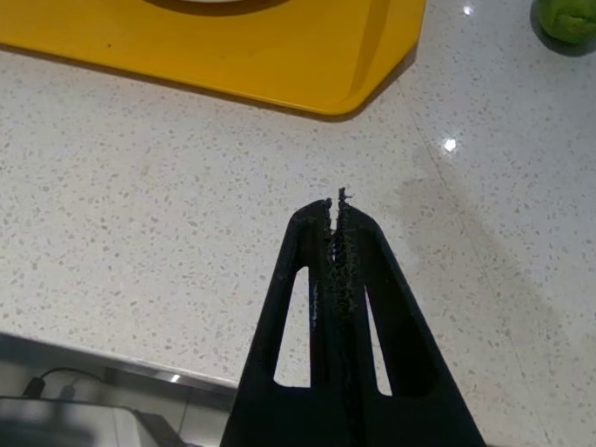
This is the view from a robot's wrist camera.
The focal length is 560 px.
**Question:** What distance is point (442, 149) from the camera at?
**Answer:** 390 mm

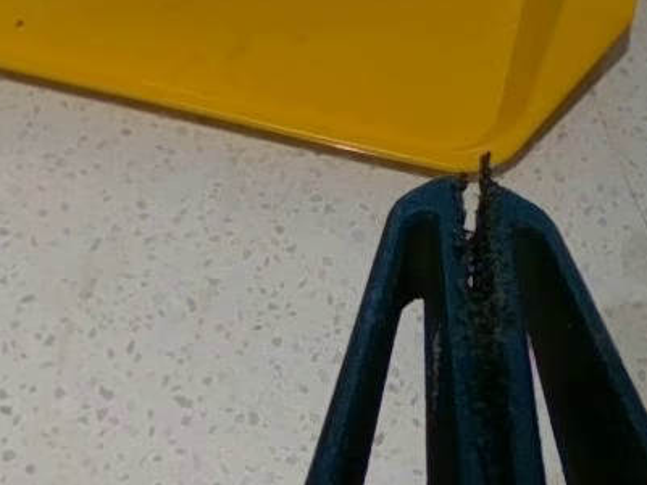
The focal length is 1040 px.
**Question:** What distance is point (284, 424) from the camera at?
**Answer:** 329 mm

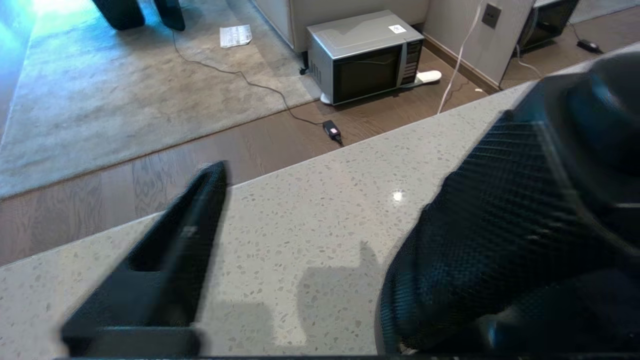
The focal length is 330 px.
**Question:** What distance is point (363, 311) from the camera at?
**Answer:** 204 mm

